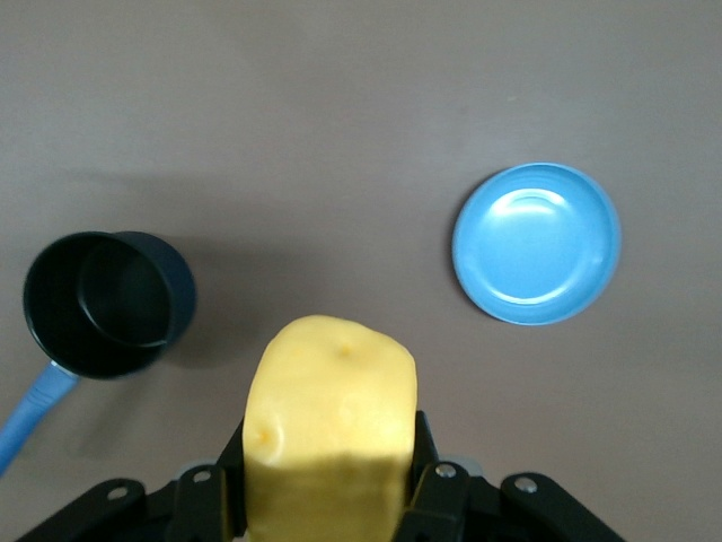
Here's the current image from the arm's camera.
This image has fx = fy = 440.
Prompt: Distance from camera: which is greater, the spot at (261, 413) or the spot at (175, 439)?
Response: the spot at (175, 439)

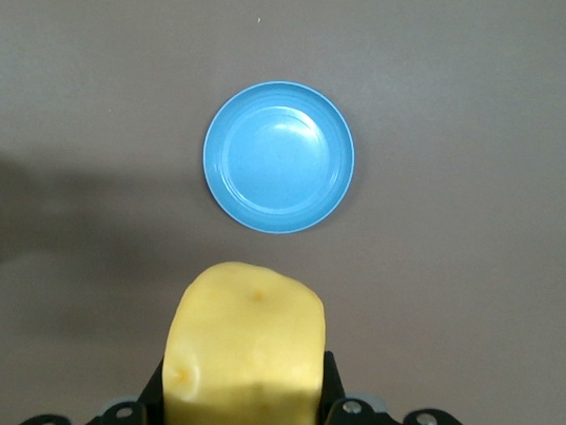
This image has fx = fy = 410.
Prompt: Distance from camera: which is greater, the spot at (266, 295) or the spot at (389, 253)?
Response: the spot at (389, 253)

